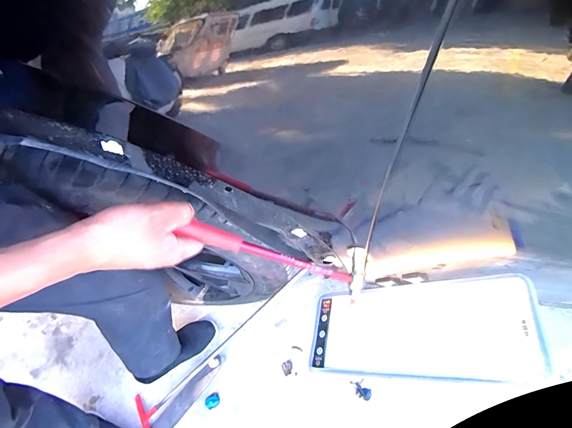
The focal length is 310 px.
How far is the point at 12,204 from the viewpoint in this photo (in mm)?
371

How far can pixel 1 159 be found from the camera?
0.457 m

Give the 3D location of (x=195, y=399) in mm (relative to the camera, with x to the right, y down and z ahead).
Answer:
(-255, 523, 883)

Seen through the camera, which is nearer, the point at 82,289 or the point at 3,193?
the point at 3,193

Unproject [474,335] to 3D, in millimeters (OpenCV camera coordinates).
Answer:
(319, 206, 530)

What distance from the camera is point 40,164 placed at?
0.441m

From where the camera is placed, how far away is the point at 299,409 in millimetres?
923

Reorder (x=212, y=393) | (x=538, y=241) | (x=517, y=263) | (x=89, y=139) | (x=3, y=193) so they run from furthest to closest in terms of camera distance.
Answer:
1. (x=212, y=393)
2. (x=517, y=263)
3. (x=538, y=241)
4. (x=3, y=193)
5. (x=89, y=139)

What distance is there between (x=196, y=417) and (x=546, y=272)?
2.997 ft

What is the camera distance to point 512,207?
0.364 m

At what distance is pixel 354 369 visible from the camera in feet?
2.009

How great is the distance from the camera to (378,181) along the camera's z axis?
0.334 meters

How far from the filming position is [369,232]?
1.410 ft

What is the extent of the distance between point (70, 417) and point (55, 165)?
0.628 m

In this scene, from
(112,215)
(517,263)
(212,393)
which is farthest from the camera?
(212,393)

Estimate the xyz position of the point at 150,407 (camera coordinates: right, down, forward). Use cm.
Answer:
(-39.0, 55.7, 89.8)

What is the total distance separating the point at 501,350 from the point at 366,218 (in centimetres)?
33.6

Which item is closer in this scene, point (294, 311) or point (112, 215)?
point (112, 215)

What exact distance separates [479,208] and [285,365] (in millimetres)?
784

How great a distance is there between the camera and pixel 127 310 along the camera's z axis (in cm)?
54.4

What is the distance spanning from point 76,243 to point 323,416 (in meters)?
0.912

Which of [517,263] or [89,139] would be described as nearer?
[89,139]

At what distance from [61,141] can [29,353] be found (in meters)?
0.988
